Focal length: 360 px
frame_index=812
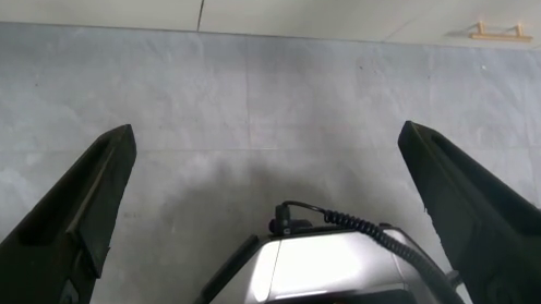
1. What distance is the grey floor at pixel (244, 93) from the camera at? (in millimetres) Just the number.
756
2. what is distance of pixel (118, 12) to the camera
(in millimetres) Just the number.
519
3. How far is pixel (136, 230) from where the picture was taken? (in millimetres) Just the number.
696
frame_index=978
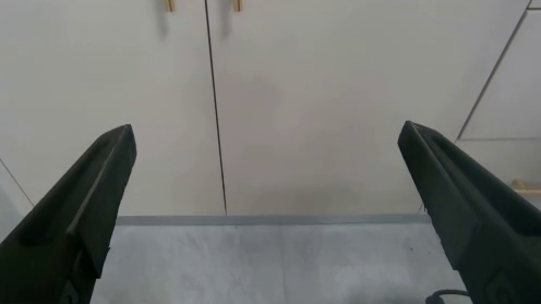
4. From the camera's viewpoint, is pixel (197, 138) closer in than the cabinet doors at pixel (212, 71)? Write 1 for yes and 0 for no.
0
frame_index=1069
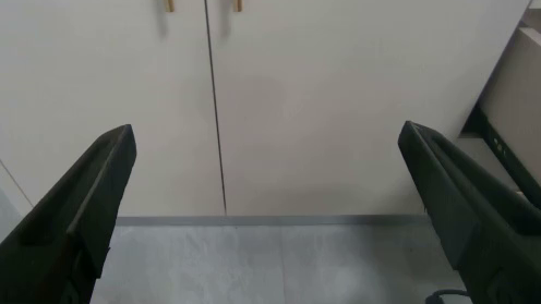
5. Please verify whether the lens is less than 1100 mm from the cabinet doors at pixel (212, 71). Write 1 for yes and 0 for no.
1
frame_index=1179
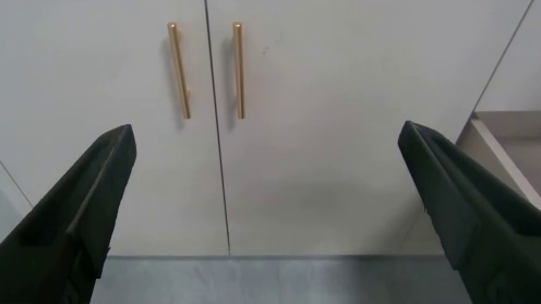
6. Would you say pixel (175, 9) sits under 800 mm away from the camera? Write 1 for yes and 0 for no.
1
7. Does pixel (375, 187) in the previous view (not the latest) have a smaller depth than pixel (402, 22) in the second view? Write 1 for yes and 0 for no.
0
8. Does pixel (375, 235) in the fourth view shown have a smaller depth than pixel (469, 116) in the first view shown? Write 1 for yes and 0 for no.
1
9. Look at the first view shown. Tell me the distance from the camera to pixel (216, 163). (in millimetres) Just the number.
740
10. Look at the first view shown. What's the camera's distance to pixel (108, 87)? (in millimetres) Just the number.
681
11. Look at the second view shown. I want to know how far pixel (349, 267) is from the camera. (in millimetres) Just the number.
736
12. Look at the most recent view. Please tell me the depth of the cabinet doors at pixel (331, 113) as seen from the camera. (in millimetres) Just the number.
518
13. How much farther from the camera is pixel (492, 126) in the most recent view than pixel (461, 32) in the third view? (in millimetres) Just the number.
175
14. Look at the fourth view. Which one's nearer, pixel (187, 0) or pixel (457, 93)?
pixel (187, 0)
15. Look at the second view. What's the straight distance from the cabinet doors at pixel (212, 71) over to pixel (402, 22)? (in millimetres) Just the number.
241
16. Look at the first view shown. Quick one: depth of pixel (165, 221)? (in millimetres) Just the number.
710
